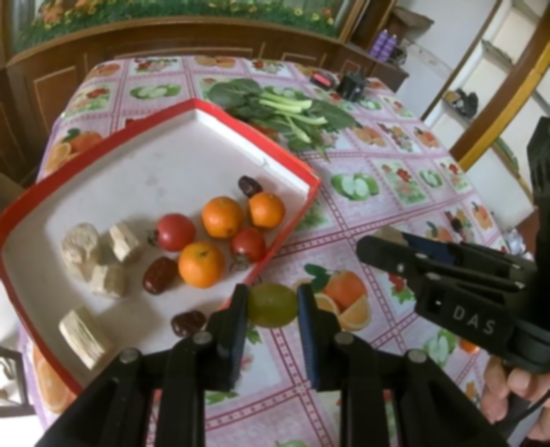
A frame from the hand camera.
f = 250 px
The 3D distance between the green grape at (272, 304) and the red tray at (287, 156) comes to 197mm.
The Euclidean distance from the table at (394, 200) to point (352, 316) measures 200mm.
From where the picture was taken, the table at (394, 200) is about 334mm away.
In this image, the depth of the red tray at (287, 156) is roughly 268mm.
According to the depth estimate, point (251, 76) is 423mm from the camera.
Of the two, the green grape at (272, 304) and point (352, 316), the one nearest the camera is the green grape at (272, 304).
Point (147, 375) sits 60mm from the camera.
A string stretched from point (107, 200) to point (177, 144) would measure 109mm.
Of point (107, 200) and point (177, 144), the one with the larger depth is point (177, 144).
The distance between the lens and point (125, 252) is 154mm.
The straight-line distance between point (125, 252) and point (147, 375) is 119mm.
